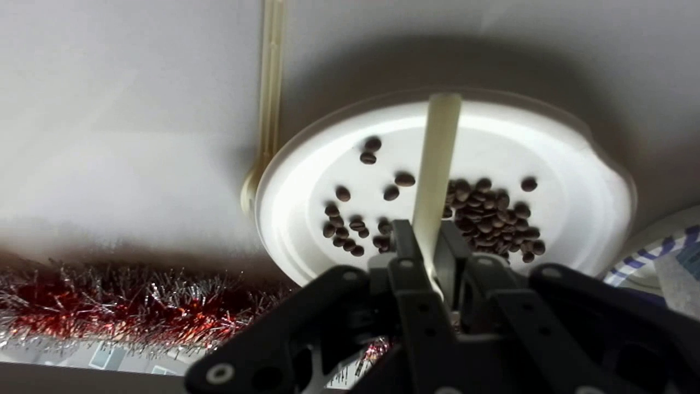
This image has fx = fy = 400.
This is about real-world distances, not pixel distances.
d(the point at (x=203, y=235), the point at (x=52, y=213)): 11 centimetres
distance between the point at (x=134, y=49) and the point at (x=116, y=56): 1 centimetre
line length the point at (x=114, y=15) to the point at (x=35, y=131): 11 centimetres
